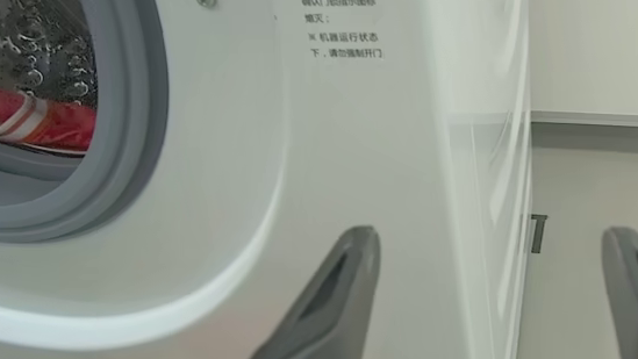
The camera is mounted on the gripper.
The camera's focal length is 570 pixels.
Prompt: Distance of the grey gasket near x=120, y=65 from the lens? Tell me briefly.
Response: I'd say 279 mm.

Prompt: Roughly how far is the grey gasket near x=120, y=65 from point x=597, y=18 in the actual scene? Tell me briefly.
Response: That's roughly 635 mm.

Prompt: In this picture, how far from the camera is point x=270, y=148? Tell me briefly.
Response: Estimated at 279 mm.

Prompt: Which is farther away in this picture, point x=334, y=72 or point x=185, y=141? Tell me briefly.
Response: Point x=185, y=141, I'd say.

Prompt: does the camera sit more than 200 mm from point x=517, y=315
Response: yes

